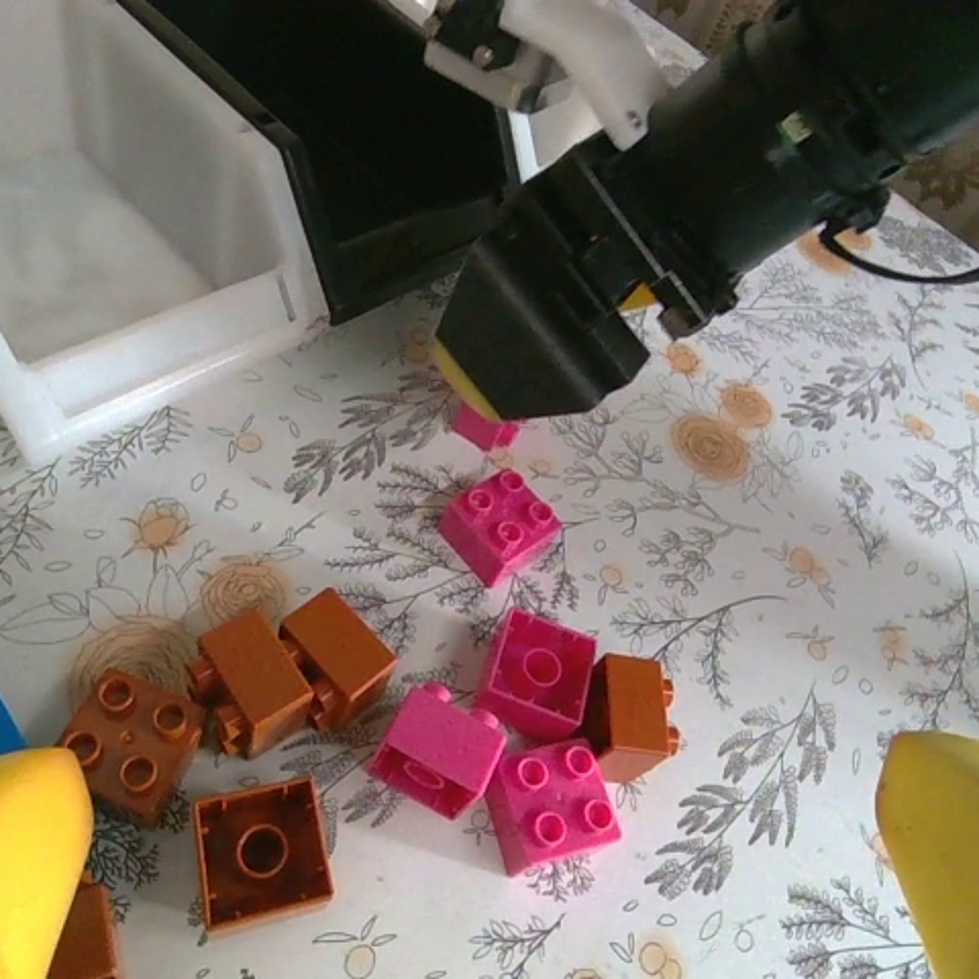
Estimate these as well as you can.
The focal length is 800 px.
**Question:** Which way, left or right in the image, would the orange-brown lego at (135, 733) be shoved if the pink lego at (439, 753) were pushed straight into it?
(A) left (B) right
**Answer:** A

**Question:** With x increasing to the right across the image, is the x-coordinate of the orange-brown lego at (135, 733) greater than that of the pink lego at (439, 753)?
(A) yes (B) no
**Answer:** B

**Question:** Pushing the orange lego at (243, 674) rightward: does that bring it nearer the image centre?
(A) yes (B) no
**Answer:** A

